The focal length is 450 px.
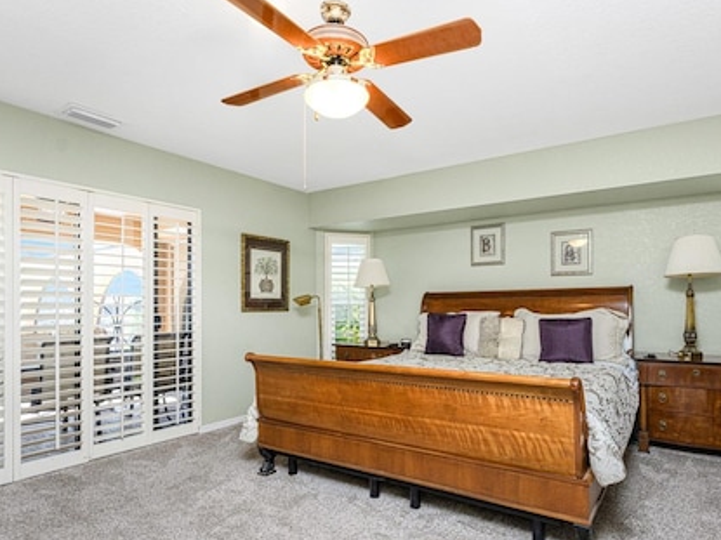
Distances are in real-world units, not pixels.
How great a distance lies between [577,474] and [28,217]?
12.9ft

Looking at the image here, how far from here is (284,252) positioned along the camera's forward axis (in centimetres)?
533

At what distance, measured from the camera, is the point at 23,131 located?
11.5 feet

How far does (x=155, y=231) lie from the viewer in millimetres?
4210

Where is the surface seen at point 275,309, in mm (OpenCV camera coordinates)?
(-936, 477, 5211)

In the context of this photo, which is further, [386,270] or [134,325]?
[386,270]

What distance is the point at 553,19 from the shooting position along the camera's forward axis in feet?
7.15

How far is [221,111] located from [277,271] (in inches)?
85.8

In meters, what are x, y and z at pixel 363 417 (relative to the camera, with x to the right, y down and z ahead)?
(0.04, 0.92, 2.73)

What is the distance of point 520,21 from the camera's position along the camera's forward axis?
221cm

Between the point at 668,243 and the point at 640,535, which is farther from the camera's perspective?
the point at 668,243

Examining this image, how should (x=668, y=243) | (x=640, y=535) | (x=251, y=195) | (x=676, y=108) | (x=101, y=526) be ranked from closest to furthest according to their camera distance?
(x=640, y=535), (x=101, y=526), (x=676, y=108), (x=668, y=243), (x=251, y=195)

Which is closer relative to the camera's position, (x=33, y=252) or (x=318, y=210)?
(x=33, y=252)

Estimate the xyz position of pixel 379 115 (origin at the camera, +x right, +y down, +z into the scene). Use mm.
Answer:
(115, -790, 2384)

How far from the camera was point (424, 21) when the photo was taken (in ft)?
7.37

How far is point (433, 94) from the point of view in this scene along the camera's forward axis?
3000mm

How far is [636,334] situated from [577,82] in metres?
2.48

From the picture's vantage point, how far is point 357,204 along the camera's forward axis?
5.16 meters

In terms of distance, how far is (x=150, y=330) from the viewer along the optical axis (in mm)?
4072

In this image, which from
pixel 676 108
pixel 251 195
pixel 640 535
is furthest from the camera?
pixel 251 195

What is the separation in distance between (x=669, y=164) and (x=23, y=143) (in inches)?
186

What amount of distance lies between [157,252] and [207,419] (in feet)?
5.50

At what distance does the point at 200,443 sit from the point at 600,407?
3.32 m
